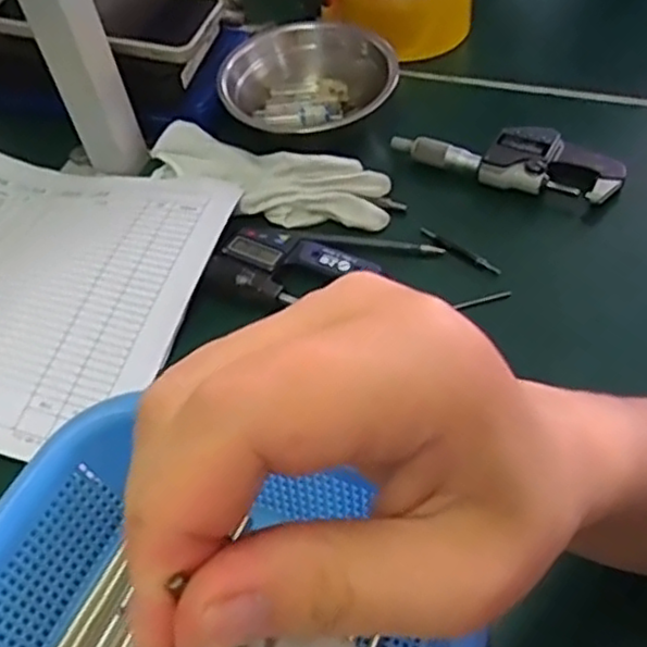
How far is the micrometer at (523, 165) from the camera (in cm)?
53.2
